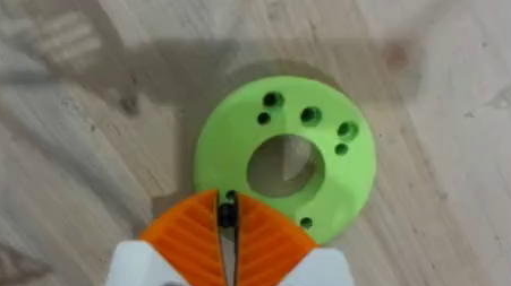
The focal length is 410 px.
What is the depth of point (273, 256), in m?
0.158
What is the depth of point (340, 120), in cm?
19.0
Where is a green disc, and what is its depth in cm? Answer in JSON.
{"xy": [282, 104], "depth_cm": 18.9}
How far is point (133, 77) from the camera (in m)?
0.201
